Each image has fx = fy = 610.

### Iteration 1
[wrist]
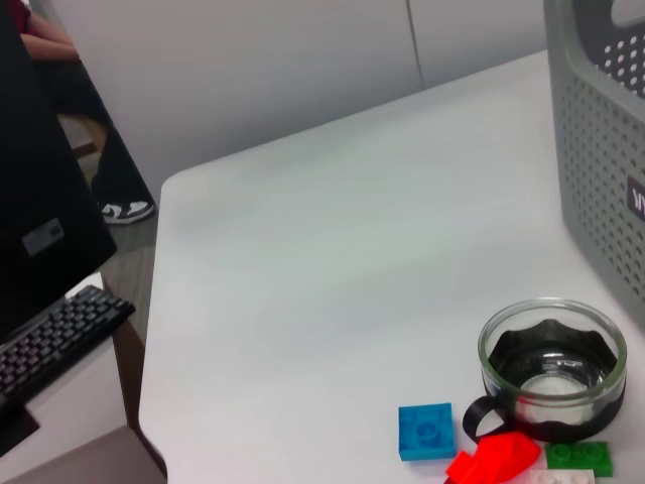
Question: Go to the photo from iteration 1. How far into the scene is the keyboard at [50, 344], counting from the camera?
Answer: 827 mm.


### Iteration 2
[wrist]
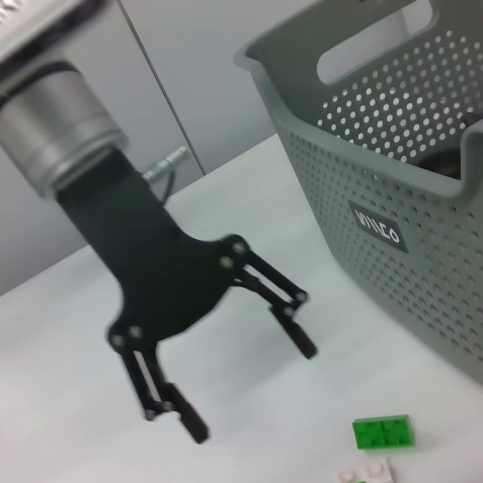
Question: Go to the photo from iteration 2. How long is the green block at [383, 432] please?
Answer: 34 mm.

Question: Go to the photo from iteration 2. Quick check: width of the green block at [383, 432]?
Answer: 18 mm.

